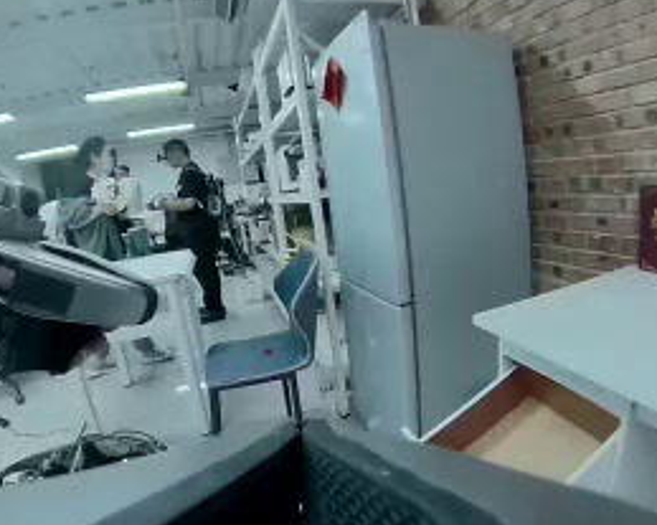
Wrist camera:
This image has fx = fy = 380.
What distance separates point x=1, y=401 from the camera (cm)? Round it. About 186 centimetres from the camera.
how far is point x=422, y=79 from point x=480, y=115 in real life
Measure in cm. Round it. approx 23 centimetres
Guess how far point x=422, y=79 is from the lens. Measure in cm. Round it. Depth: 102 centimetres.
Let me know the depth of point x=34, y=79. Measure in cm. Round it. Depth: 314 centimetres.
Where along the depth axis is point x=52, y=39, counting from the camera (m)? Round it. Estimated at 2.43 metres.
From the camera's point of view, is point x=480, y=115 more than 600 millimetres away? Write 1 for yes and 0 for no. 1
